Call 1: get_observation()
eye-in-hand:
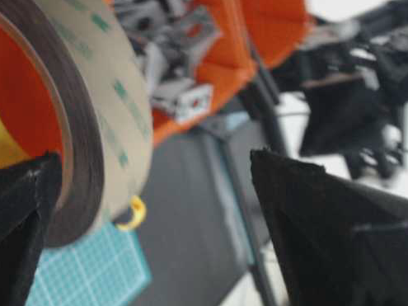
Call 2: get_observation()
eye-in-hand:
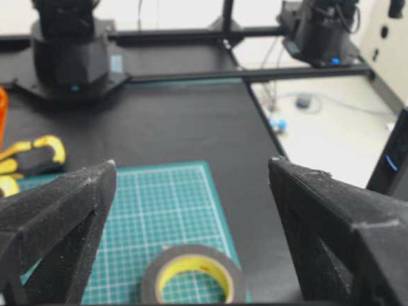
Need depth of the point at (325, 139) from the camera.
1.929 m
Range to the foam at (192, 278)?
0.531 m
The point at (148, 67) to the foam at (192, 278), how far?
0.456 m
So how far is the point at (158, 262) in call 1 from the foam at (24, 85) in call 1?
0.472 m
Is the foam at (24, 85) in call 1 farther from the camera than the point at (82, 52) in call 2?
no
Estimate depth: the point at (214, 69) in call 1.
0.317 m
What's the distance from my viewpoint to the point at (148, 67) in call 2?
0.849 m
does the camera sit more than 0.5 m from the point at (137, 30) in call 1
no
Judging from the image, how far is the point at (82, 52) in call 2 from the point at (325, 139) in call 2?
1.411 m
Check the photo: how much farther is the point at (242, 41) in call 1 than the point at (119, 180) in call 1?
0.138 m
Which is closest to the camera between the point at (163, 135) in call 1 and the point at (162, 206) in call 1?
the point at (163, 135) in call 1
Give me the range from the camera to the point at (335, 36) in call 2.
0.841 m
